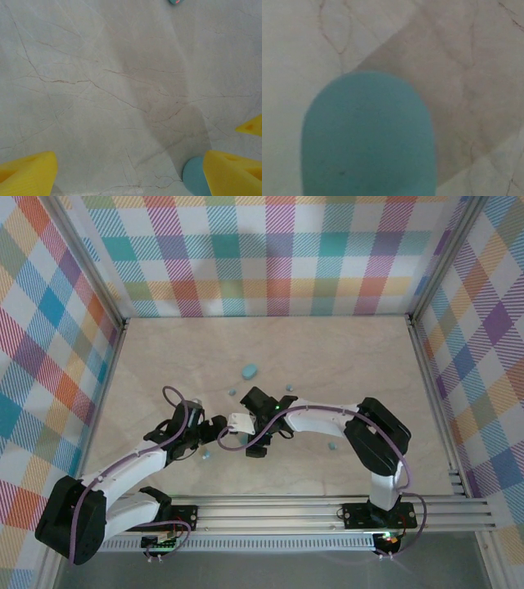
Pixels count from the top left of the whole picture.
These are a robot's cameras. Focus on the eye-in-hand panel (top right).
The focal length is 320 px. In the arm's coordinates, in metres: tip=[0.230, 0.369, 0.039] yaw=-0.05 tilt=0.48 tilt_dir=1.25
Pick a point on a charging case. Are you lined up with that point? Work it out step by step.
Charging case: pixel (368, 162)
Going straight down, the gripper lands at: (395, 181)
Gap right in the image ≈ -0.007 m
Gap up in the image ≈ 0.006 m
Image right, in the arm's axes = (cos(yaw), sin(yaw)) = (cos(-0.05), sin(-0.05)) = (0.999, -0.050)
Image up, in the arm's axes = (-sin(yaw), cos(yaw)) = (0.050, 0.999)
Move = gap right * image right + gap up * image up = -0.007 * (0.999, -0.050) + 0.006 * (0.050, 0.999) = (-0.007, 0.006) m
Goal = tip + move = (0.230, 0.369) + (-0.007, 0.006) = (0.223, 0.375) m
Length of the move = sqrt((-0.007)^2 + 0.006^2) = 0.009 m
Lined up (within 0.02 m)? 0.009 < 0.02, so yes
